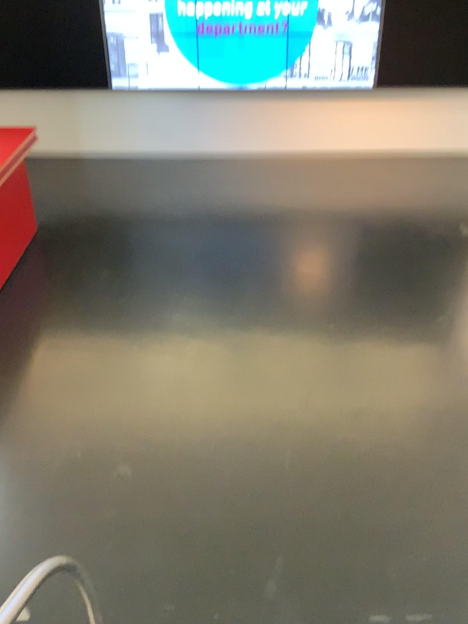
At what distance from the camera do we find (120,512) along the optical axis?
134 inches

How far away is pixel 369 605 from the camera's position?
2933mm

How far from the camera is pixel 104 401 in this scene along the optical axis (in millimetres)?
4178

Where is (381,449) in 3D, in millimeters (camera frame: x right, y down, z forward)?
(878, 818, 3798)

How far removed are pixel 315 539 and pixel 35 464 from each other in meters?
1.64

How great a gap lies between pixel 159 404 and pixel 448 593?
6.63 feet

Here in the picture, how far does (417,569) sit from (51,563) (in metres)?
2.05

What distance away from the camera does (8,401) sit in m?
4.17

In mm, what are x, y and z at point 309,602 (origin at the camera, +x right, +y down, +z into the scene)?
(348, 1340, 2948)

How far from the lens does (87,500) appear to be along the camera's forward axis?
11.4 ft

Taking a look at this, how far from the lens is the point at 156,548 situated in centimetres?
320

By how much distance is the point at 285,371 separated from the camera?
176 inches

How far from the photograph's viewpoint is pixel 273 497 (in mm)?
3501

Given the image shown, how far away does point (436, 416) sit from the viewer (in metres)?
4.04

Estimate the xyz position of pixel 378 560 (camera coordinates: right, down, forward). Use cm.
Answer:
(71, 123, 315)

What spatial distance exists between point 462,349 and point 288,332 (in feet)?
4.22

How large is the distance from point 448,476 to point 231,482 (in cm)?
122
